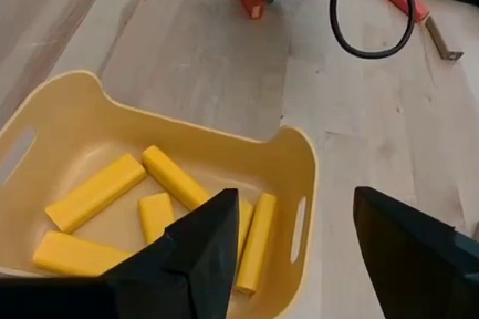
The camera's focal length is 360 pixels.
So in this frame, is the yellow block @ (121, 176) off to the left or the right of the gripper?
left
Would moving right or moving left take the gripper away from the yellow tray @ (69, 130)?
right
If the gripper moves 6 cm forward, will its fingertips overshoot the yellow block @ (121, 176)?
Nope.
